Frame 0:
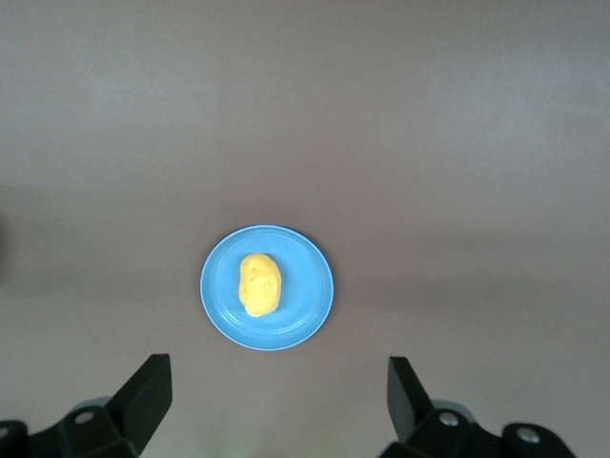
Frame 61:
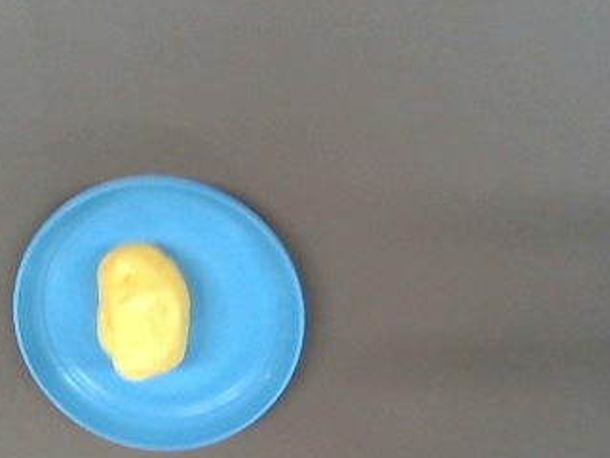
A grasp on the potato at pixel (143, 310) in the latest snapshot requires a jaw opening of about 2 in.
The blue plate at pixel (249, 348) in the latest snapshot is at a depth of 20 in.
